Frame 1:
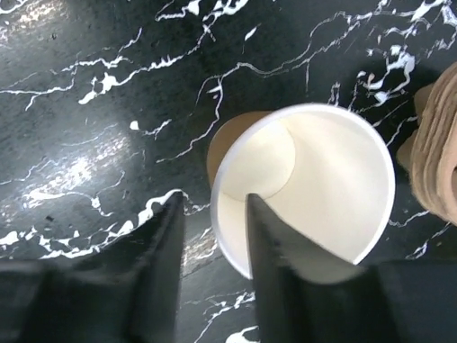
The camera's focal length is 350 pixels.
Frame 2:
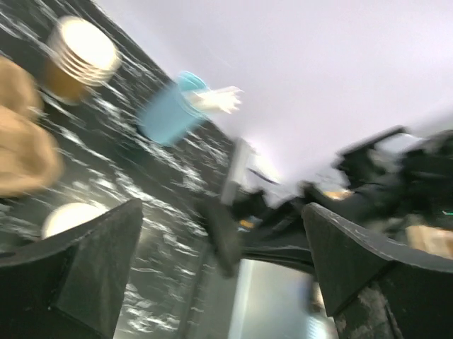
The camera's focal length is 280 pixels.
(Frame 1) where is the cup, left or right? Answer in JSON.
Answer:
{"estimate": "right"}
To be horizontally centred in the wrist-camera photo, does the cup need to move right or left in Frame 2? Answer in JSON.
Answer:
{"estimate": "right"}
